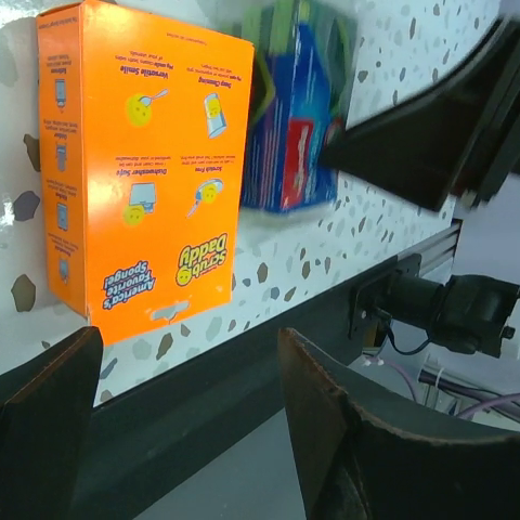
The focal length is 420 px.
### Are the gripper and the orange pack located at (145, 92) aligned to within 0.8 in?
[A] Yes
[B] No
B

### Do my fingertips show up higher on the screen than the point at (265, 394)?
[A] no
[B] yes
B

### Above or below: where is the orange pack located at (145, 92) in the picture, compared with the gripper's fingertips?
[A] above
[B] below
A

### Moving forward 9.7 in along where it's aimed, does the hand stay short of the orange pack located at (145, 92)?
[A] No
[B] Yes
A

